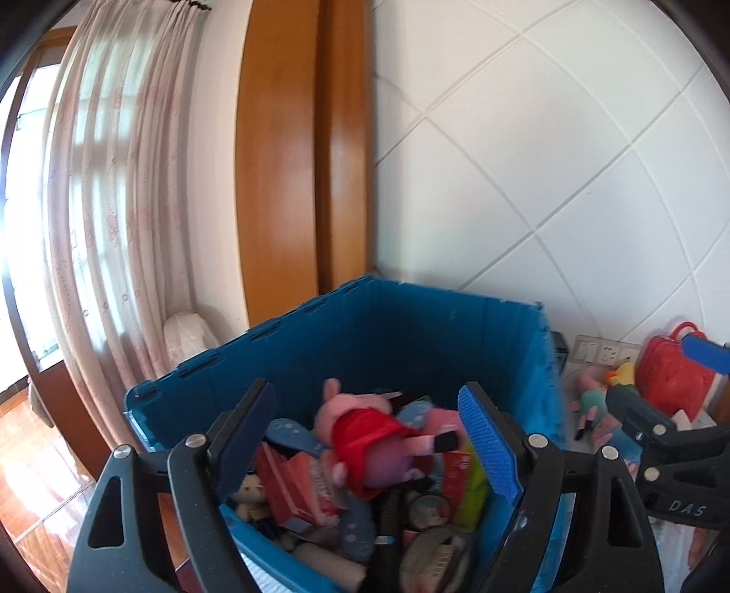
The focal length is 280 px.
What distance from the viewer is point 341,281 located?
0.749 metres

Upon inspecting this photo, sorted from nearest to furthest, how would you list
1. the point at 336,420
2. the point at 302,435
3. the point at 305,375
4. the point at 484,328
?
1. the point at 336,420
2. the point at 302,435
3. the point at 305,375
4. the point at 484,328

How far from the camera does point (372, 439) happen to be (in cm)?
25.2

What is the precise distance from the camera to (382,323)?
66.7 centimetres

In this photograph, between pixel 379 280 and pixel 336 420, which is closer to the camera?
pixel 336 420

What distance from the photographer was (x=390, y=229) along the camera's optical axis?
75.4 centimetres

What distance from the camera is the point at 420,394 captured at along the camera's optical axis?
66.9cm

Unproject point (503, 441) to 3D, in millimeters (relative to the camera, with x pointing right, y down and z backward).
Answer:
(45, 44, -76)

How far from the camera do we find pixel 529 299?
655 millimetres

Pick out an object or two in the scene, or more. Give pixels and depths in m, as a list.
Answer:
- blue crate (410, 319): 0.631 m

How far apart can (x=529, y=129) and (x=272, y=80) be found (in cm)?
70.5

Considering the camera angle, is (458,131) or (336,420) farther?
(458,131)

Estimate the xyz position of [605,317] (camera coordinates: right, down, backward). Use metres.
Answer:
(0.670, 0.027, -0.562)

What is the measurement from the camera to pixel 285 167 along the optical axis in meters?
0.649

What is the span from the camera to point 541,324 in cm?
39.2

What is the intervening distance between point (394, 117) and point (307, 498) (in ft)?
2.757

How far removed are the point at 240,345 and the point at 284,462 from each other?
166mm

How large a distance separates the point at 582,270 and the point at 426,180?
483 mm
